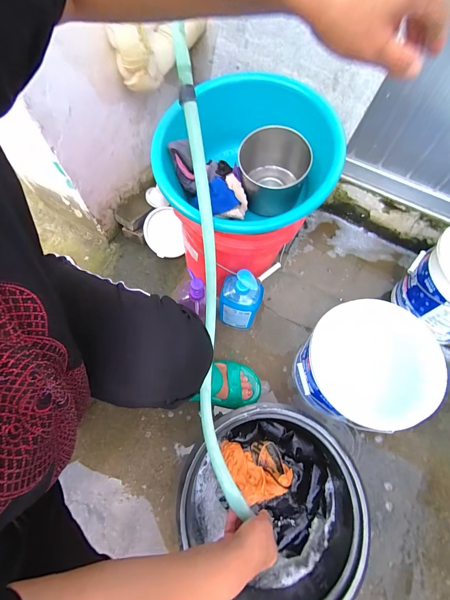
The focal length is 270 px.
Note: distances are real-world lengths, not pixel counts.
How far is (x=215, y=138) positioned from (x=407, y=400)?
28.70 inches

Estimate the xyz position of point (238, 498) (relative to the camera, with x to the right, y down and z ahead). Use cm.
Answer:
(2.2, 32.4, 44.6)

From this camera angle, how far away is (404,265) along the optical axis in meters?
0.986

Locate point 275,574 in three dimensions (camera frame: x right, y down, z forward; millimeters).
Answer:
(111, 602, 598)

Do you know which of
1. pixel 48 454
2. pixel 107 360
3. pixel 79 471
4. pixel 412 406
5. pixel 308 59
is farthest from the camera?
pixel 79 471

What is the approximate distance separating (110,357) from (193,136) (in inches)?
13.45

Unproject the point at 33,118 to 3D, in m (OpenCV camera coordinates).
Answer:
(-0.385, -0.365, 0.548)

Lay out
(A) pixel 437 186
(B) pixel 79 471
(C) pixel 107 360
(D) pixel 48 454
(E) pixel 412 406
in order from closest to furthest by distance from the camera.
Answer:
1. (D) pixel 48 454
2. (C) pixel 107 360
3. (E) pixel 412 406
4. (B) pixel 79 471
5. (A) pixel 437 186

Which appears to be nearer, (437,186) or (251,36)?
(251,36)

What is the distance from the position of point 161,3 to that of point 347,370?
664mm

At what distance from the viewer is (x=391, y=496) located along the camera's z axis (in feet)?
2.314

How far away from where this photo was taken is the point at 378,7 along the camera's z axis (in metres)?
0.211

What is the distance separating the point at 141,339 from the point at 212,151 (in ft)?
1.807

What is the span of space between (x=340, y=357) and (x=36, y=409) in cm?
58.7

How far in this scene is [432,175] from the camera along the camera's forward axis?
0.813 m

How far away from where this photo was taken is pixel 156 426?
0.751 meters

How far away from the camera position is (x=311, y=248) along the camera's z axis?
39.67 inches

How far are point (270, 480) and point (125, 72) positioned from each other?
100.4 centimetres

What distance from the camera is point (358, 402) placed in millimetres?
591

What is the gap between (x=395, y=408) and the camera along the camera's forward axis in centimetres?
57.1

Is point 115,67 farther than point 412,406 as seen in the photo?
Yes

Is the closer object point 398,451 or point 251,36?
point 251,36

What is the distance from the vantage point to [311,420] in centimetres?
61.6
